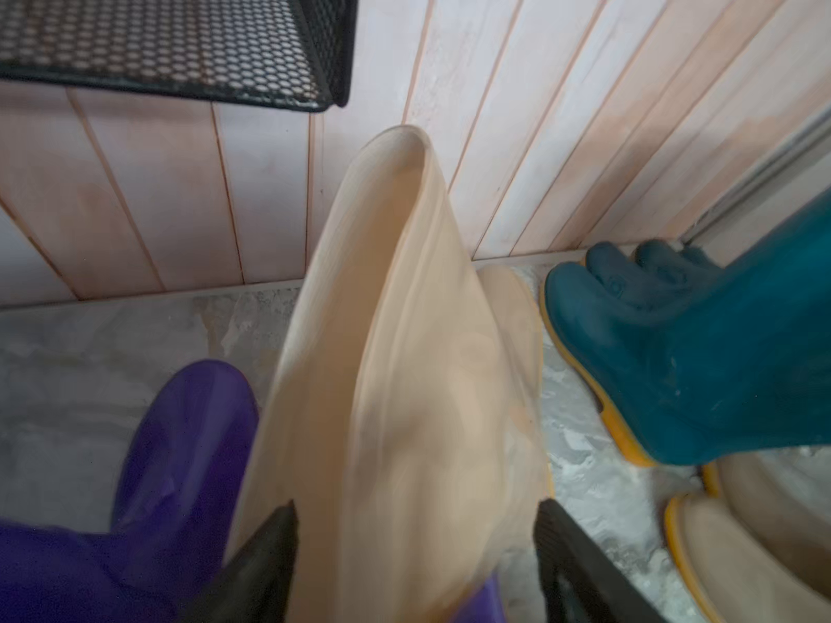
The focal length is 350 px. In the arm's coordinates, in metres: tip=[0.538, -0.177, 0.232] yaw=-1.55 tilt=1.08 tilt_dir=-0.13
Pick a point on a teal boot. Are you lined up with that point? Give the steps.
Teal boot: at (780, 355)
Where the gripper would land, going straight down: (346, 549)
Error right in the picture ~ 0.297 m
Error up in the picture ~ 0.111 m
Picture right, in the arm's axes = (cos(yaw), sin(yaw)) = (cos(-1.55), sin(-1.55)) = (0.021, -1.000)
Picture up, in the arm's axes = (-sin(yaw), cos(yaw)) = (1.000, 0.021)
Move = error right * picture right + error up * picture up = 0.297 * (0.021, -1.000) + 0.111 * (1.000, 0.021) = (0.117, -0.295) m
Goal = tip + move = (0.538, -0.177) + (0.117, -0.295) = (0.655, -0.472) m
Length of the move = sqrt(0.117**2 + (-0.295)**2) = 0.317 m
Lined up (within 0.02 m)? 0.317 >= 0.02, so no
